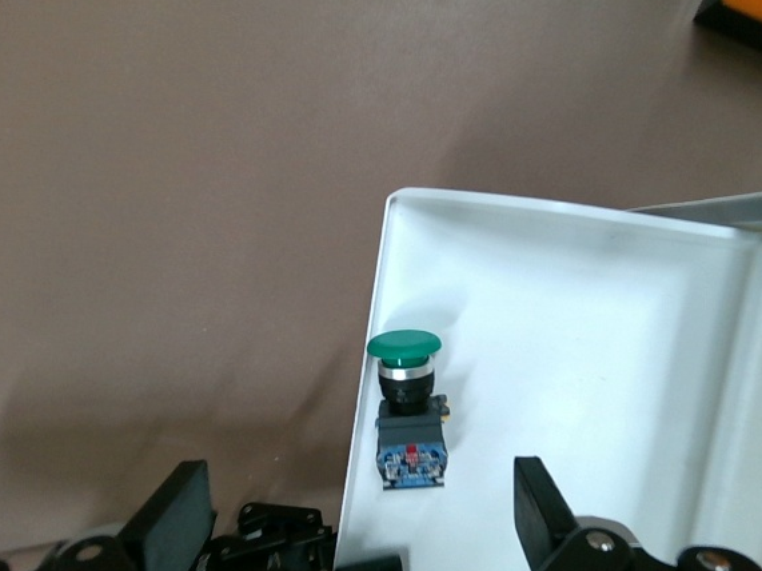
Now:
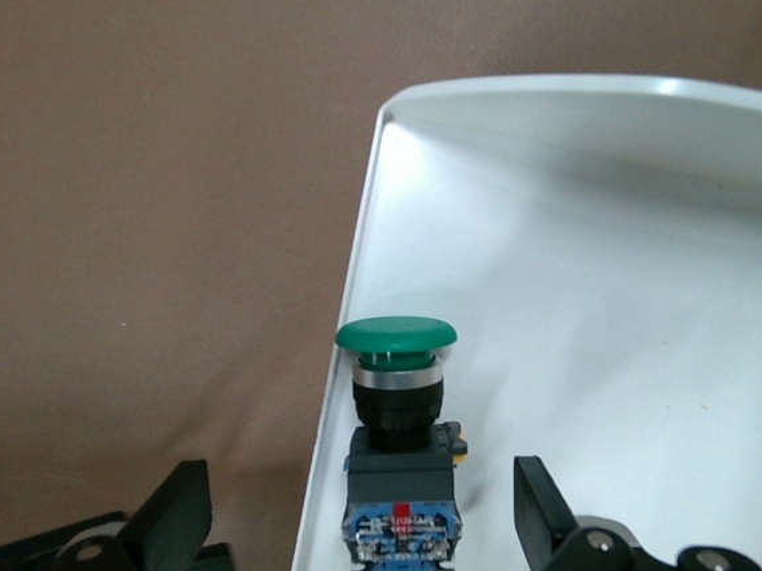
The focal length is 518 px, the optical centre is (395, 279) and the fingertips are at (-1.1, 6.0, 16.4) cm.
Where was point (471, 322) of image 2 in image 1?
[453, 325]
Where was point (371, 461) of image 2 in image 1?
[391, 421]
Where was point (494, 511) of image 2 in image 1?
[468, 448]
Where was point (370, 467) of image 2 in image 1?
[391, 425]
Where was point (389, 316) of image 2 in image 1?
[398, 330]
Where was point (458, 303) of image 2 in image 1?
[444, 314]
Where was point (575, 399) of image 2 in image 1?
[520, 377]
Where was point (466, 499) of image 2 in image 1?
[451, 442]
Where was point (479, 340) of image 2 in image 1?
[457, 341]
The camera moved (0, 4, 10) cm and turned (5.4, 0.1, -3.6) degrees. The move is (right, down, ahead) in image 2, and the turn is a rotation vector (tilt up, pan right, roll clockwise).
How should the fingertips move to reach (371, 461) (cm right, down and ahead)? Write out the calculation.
In image 1: (391, 421)
Lens distortion: small, but there's too little parallax to triangulate reliably
Estimated depth ≈ 16.8 cm
Right of the camera = (x − centre x) × depth ÷ focal length = (371 − 395) × 16.8 ÷ 518 = -0.8 cm
Down from the camera = (y − centre y) × depth ÷ focal length = (461 − 279) × 16.8 ÷ 518 = 5.9 cm
Offset = (right, down, depth) − fingertips = (-0.8, 5.9, 16.8) − (-1.1, 6.0, 16.4) = (0.3, -0.1, 0.4) cm
Would the fingertips close on that exact spot? yes
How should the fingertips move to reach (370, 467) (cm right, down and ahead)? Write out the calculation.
In image 1: (391, 425)
Lens distortion: small, but there's too little parallax to triangulate reliably
Estimated depth ≈ 16.7 cm
Right of the camera = (x − centre x) × depth ÷ focal length = (370 − 395) × 16.7 ÷ 518 = -0.8 cm
Down from the camera = (y − centre y) × depth ÷ focal length = (467 − 279) × 16.7 ÷ 518 = 6.1 cm
Offset = (right, down, depth) − fingertips = (-0.8, 6.1, 16.7) − (-1.1, 6.0, 16.4) = (0.3, 0.1, 0.3) cm
Would the fingertips close on that exact spot? yes
